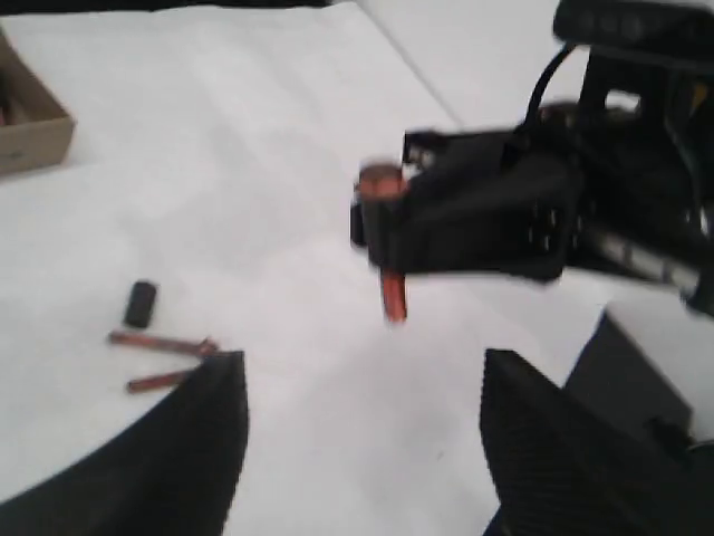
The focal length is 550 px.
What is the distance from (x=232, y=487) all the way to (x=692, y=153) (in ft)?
0.623

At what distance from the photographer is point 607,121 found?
8.90 inches

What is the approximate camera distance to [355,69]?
716 mm

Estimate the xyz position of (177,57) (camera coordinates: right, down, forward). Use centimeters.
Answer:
(-17.8, -18.5, 55.0)

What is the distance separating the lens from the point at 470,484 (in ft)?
1.528

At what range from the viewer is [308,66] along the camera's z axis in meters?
0.664

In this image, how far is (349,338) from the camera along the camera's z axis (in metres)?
0.477

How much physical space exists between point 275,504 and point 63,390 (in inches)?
6.04

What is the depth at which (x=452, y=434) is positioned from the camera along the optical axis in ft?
1.588

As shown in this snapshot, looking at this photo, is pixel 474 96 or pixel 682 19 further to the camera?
pixel 474 96

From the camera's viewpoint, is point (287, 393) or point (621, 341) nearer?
point (287, 393)

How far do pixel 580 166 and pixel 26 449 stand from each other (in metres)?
0.325

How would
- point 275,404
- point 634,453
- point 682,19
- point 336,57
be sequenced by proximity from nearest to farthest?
point 634,453 → point 682,19 → point 275,404 → point 336,57

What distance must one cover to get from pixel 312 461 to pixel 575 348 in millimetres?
386

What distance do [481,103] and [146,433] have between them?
74.1cm

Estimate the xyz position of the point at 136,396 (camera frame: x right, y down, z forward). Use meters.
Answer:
(-0.143, 0.099, 0.359)

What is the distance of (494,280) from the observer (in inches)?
25.09

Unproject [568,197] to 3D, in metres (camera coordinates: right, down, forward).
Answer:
(0.075, -0.017, 0.197)

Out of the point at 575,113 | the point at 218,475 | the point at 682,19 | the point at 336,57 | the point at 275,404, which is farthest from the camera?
the point at 336,57

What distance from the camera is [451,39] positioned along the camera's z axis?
29.56 inches

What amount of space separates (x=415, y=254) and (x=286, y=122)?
425mm

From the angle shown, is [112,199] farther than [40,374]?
Yes

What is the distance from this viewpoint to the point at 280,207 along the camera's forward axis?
517 millimetres
